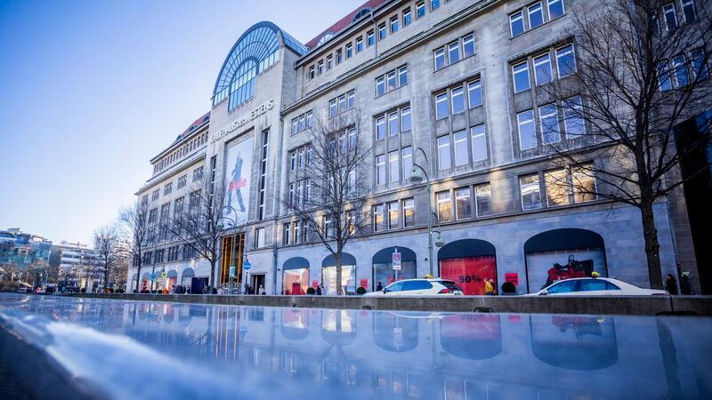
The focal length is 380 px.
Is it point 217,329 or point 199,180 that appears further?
point 199,180

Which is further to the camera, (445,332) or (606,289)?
(606,289)

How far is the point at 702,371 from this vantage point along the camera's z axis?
3.30 feet

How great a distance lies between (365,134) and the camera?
1350 inches

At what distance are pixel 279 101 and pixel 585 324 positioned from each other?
46.6 meters

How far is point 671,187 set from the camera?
1345 cm

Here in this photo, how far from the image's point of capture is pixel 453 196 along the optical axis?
2739 centimetres

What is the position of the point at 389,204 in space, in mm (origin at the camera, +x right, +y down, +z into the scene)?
(2740, 402, 31328)

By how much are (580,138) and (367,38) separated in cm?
2468

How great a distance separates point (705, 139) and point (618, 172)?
7.96 m

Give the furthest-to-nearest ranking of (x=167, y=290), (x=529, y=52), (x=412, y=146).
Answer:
1. (x=167, y=290)
2. (x=412, y=146)
3. (x=529, y=52)

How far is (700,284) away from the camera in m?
18.6

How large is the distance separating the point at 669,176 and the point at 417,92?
1797 centimetres

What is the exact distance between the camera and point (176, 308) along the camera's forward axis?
4504mm

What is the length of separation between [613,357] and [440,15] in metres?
36.5

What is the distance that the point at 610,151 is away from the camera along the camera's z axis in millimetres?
21156

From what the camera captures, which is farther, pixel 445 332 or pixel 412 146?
pixel 412 146

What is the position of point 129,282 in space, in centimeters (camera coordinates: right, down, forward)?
(-4371, 1589, 7362)

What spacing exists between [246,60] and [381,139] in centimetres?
3118

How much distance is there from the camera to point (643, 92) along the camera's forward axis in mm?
13055

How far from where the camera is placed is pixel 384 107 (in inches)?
1329

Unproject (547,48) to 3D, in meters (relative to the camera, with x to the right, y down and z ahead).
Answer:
(12.72, -10.07, 25.31)

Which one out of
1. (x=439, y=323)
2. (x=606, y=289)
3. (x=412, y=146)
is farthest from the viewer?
(x=412, y=146)
